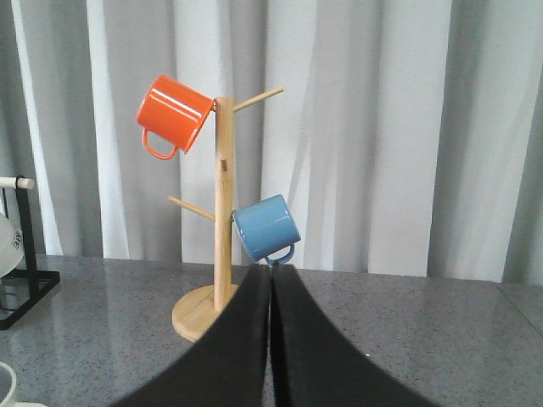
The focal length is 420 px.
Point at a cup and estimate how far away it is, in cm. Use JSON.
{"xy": [174, 112], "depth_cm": 45.6}
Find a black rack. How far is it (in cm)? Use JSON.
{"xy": [40, 281], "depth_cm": 61.6}
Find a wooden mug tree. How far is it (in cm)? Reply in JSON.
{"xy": [198, 309], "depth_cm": 56.4}
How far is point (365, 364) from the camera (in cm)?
6.8
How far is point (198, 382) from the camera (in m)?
0.07
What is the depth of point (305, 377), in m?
0.06
